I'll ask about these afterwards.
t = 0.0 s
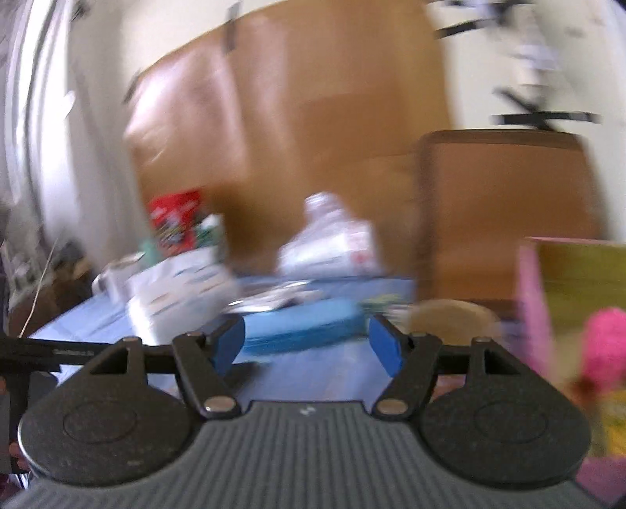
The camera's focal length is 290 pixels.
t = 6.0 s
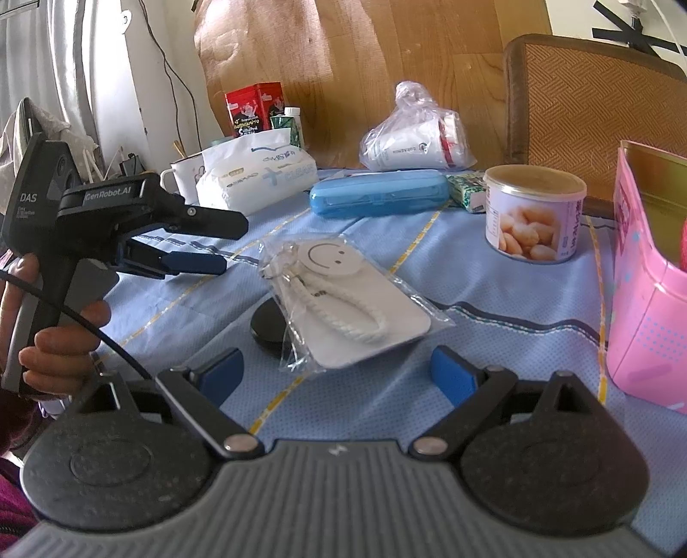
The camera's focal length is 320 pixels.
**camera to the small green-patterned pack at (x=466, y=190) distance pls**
25.1 centimetres

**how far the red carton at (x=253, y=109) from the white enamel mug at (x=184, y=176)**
16.1 centimetres

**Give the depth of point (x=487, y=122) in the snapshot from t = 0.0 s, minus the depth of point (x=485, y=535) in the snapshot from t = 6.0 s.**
31.5 centimetres

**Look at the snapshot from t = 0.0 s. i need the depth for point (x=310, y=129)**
44.9 centimetres

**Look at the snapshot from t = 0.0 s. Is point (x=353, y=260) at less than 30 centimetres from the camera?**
no

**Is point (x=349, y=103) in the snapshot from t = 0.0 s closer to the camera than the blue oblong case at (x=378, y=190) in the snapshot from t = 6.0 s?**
no

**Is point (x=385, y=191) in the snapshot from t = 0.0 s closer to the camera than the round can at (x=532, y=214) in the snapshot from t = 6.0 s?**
no

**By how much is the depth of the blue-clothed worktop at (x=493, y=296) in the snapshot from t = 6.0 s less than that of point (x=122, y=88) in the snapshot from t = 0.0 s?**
45.1 centimetres

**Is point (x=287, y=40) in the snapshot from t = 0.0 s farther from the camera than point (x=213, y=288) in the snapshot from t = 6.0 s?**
yes

